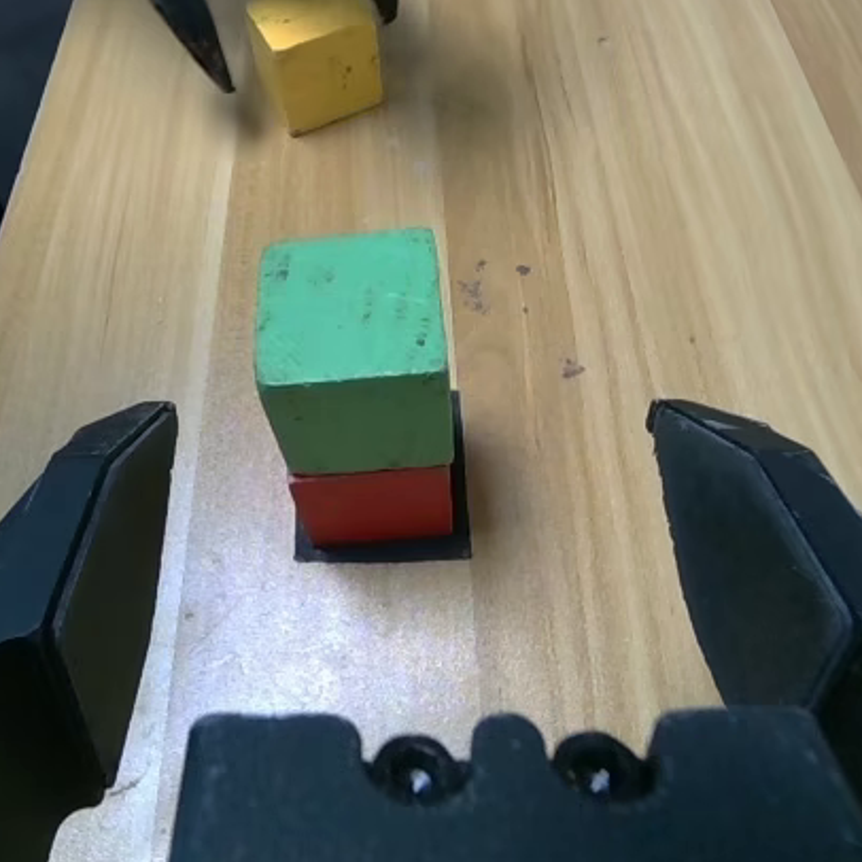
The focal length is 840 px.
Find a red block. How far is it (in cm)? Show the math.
Position in the image: (376, 502)
Edges: (298, 512), (452, 501)
Apparent span = sqrt((452 - 298)^2 + (512 - 501)^2) = 154 px
Physical span ≈ 3.9 cm
Depth = focal length * physical span / apparent span = 840 * 3.9 / 154 = 21.3 cm
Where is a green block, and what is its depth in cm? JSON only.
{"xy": [351, 345], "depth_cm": 17.7}
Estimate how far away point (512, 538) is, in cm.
22.3
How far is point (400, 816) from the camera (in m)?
0.056
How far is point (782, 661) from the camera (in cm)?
8.7
